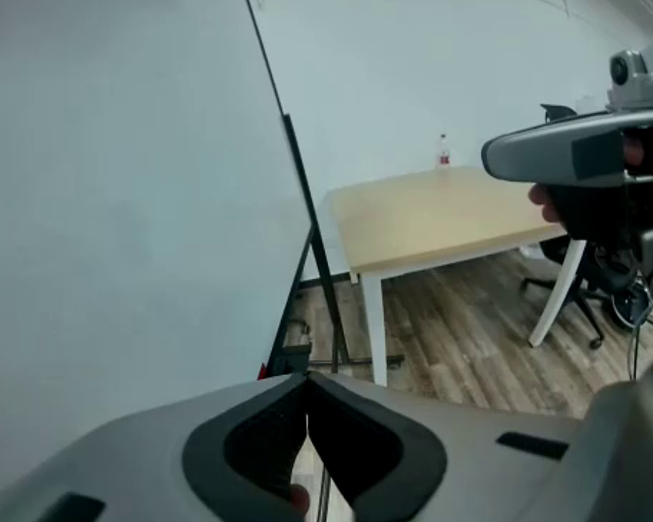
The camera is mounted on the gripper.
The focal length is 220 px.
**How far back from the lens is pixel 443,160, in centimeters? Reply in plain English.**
Relative to the camera, pixel 443,160 sits at a depth of 128.4 centimeters.

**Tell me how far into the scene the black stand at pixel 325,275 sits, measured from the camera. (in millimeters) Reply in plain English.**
The black stand at pixel 325,275 appears at a camera distance of 728 millimeters.

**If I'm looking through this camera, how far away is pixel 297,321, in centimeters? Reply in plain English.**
Pixel 297,321 sits 136.6 centimeters from the camera.

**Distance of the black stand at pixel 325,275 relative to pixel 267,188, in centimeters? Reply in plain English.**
A straight line from pixel 267,188 to the black stand at pixel 325,275 would be 45.4 centimeters long.

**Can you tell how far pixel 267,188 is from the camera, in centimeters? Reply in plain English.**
Relative to the camera, pixel 267,188 sits at a depth of 31.3 centimeters.

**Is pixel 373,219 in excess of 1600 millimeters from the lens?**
No.

